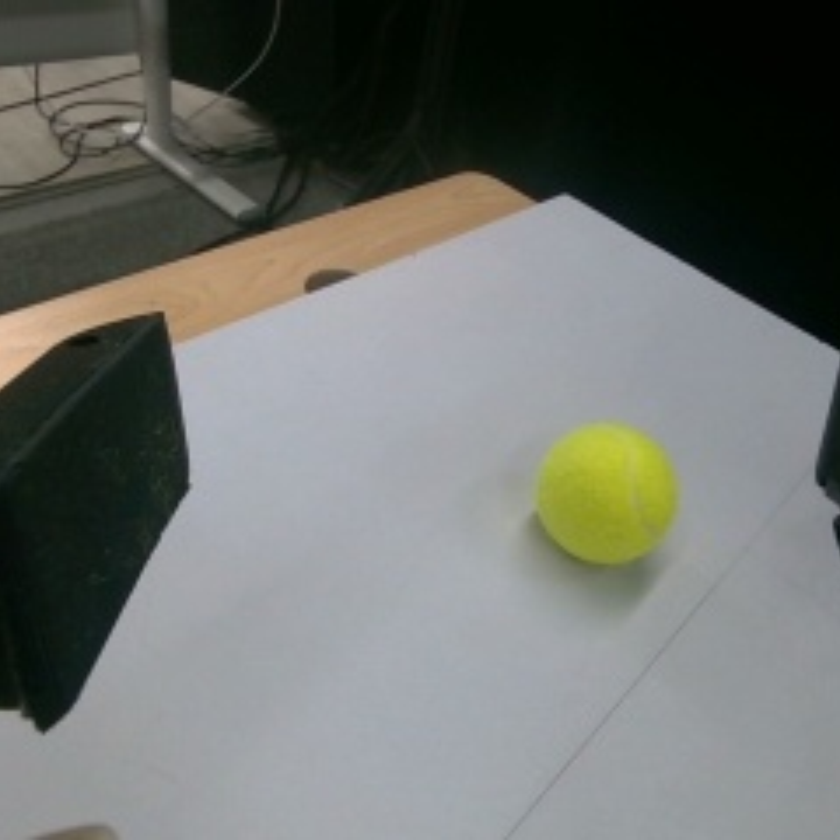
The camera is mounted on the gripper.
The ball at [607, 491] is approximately 6.3 centimeters in width.
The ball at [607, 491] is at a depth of 33.3 centimeters.
